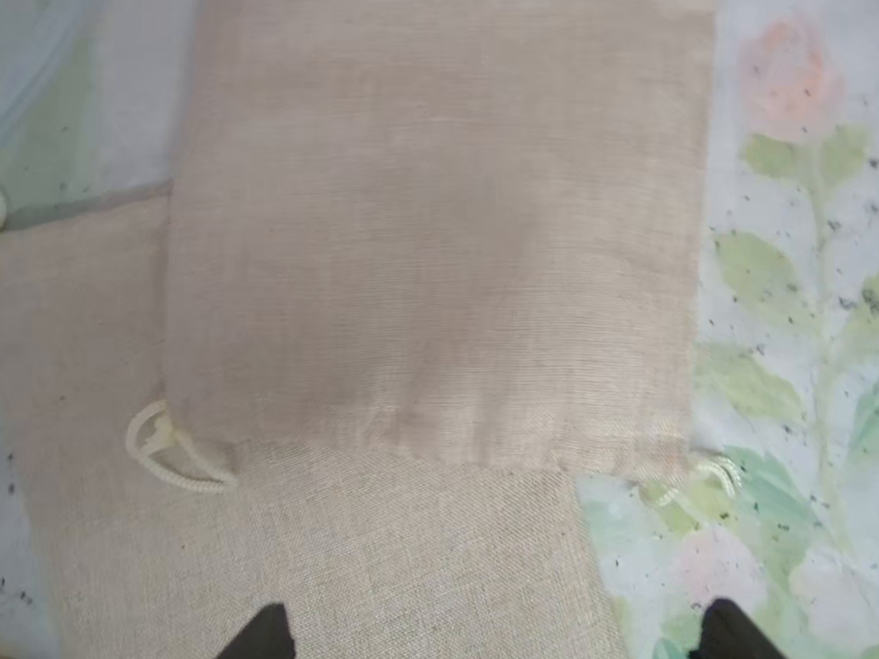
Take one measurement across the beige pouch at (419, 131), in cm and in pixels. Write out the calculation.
Real span ≈ 21.2 cm
Edges: (187, 112), (704, 155)
Span in the image = √((704 − 187)² + (155 − 112)²) = 519 px
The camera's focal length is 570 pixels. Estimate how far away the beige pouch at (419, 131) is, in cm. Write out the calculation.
Distance from the camera = focal length × real span / span in the image = 570 × 21.2 / 519 = 23.3 cm
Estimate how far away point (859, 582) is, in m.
0.23
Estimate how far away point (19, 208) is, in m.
0.23
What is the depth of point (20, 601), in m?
0.23
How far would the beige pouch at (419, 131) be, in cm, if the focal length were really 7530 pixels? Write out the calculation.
Distance from the camera = focal length × real span / span in the image = 7530 × 21.2 / 519 = 307.6 cm
